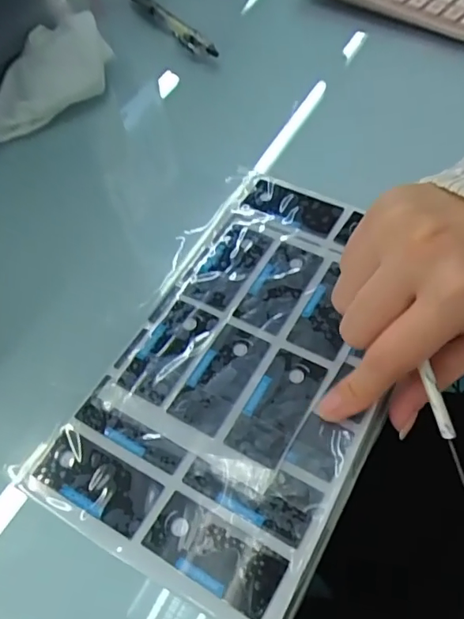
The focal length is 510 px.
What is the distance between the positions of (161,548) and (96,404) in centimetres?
7.9

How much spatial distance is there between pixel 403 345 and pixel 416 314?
0.58 inches

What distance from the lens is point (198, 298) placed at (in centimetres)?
29.0

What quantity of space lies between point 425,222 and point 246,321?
0.109 metres

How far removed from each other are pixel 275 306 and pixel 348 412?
75 millimetres

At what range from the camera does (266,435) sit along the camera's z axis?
9.51 inches

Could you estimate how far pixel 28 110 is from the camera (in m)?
0.397

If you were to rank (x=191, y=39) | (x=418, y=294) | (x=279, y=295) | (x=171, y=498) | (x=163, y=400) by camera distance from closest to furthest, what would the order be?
(x=418, y=294) < (x=171, y=498) < (x=163, y=400) < (x=279, y=295) < (x=191, y=39)

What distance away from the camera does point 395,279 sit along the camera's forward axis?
0.687 feet

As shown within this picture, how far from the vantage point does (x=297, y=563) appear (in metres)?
0.209

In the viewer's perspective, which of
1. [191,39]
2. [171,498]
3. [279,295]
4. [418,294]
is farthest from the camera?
[191,39]

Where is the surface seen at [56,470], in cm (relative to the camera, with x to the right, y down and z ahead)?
(-8.3, 7.7, 23.9)

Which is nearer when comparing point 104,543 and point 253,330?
point 104,543

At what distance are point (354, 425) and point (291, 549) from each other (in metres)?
0.065

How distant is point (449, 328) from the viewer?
0.666 feet

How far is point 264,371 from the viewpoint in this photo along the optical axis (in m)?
0.262

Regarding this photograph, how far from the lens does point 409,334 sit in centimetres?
20.7

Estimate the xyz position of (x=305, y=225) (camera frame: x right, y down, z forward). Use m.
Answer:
(0.045, -0.051, 0.318)

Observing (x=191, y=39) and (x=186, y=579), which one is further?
(x=191, y=39)

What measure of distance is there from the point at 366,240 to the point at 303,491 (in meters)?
0.116

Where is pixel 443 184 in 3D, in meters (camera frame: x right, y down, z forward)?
(0.092, -0.053, 0.227)

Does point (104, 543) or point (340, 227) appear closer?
point (104, 543)

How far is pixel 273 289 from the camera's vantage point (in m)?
0.290
